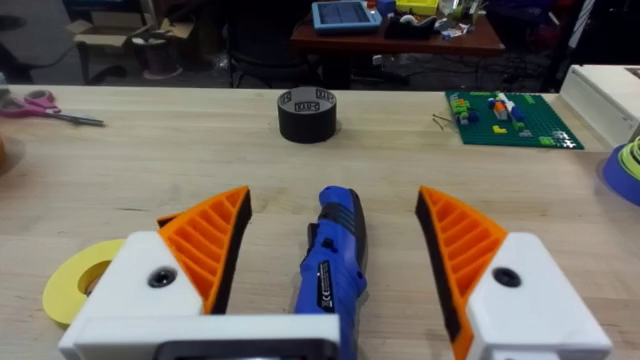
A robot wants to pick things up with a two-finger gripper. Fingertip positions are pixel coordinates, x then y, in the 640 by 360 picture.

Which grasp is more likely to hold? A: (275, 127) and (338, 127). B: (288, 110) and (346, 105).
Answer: A

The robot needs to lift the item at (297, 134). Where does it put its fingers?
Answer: [[277, 124], [338, 123]]

